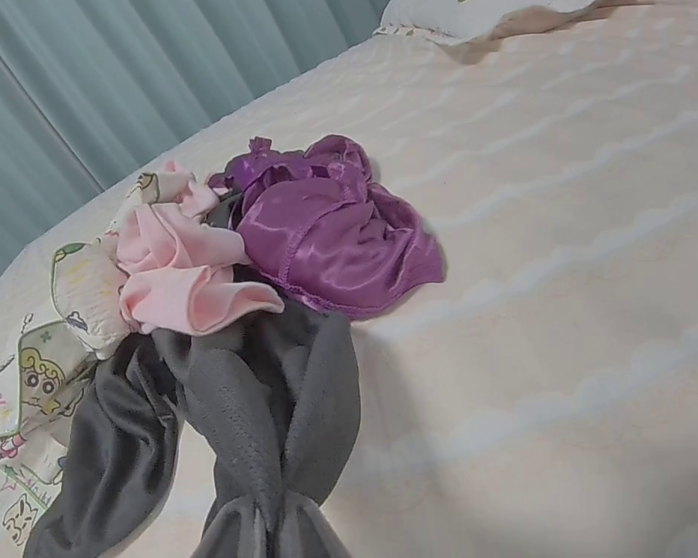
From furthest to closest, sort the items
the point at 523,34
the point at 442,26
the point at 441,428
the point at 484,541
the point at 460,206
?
the point at 442,26 > the point at 523,34 > the point at 460,206 > the point at 441,428 > the point at 484,541

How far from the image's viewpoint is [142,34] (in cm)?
117.8

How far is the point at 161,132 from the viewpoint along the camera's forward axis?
141.7 centimetres

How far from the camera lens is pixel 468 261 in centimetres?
24.3

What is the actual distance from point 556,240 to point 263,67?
143.6cm

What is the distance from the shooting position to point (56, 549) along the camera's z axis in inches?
6.19

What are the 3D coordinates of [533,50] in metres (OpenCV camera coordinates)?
(0.254, -0.296, 0.465)

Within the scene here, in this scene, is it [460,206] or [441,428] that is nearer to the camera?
[441,428]

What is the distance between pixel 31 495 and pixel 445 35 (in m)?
0.836

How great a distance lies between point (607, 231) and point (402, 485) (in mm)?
183

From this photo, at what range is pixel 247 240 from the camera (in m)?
0.241

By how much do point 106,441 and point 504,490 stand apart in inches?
9.22

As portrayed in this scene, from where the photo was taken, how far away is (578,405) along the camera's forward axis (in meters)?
0.154

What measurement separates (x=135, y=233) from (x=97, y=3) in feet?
4.903

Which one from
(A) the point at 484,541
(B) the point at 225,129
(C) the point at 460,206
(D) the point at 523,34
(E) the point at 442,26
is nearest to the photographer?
(A) the point at 484,541

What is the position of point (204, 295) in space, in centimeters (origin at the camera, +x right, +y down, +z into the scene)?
(-6.9, 0.8, 17.7)

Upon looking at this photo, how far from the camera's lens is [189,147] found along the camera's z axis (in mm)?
979

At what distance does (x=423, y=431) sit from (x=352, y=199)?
0.496 ft

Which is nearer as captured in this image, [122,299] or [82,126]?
[122,299]

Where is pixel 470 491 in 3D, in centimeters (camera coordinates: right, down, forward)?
(5.2, 8.4, 14.5)

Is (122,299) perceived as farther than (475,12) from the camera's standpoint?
No

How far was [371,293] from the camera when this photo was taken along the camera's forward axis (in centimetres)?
22.5

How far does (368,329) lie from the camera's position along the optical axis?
232mm
